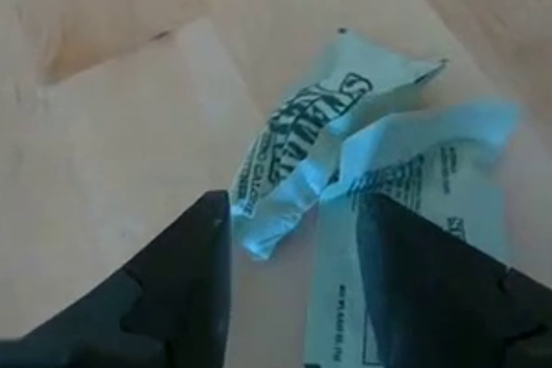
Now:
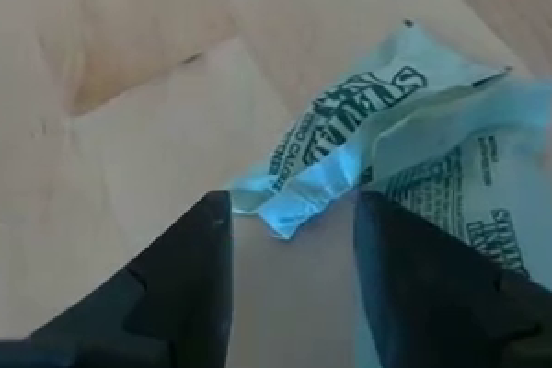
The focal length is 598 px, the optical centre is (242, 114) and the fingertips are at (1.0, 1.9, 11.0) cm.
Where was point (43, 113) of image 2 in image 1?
[17, 81]
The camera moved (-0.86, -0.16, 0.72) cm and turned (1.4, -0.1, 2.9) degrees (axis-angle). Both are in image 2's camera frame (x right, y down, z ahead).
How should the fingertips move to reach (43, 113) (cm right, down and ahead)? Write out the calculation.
In image 1: (17, 81)
Lens distortion: small
With the camera's turn undone = (17, 81) rotated by (-1.4, 0.1, -2.9) degrees = (17, 107)
Shift in x = 17 - 43 = -26 px
Pixels from centre = 17 - 242 = -225 px
Depth = (focal length · move right - pixels from centre · move ahead) / shift = (598 · (-0.86) - (-225) · 0.72) / (-26) = (-514.28 - (-162)) / (-26) = -352.28 / (-26) = 13.5 cm
Right of the camera = (x - centre x) · depth / focal length = (43 - 242) · 13.5 / 598 = -4.5 cm
Down from the camera = (y - centre y) · depth / focal length = (113 - 114) · 13.5 / 598 = 0.0 cm
From the fingertips = (right, down, depth) - fingertips = (-4.5, 0.0, 13.5) - (1.0, 1.9, 11.0) = (-5.5, -1.9, 2.5) cm
Between the fingers? no
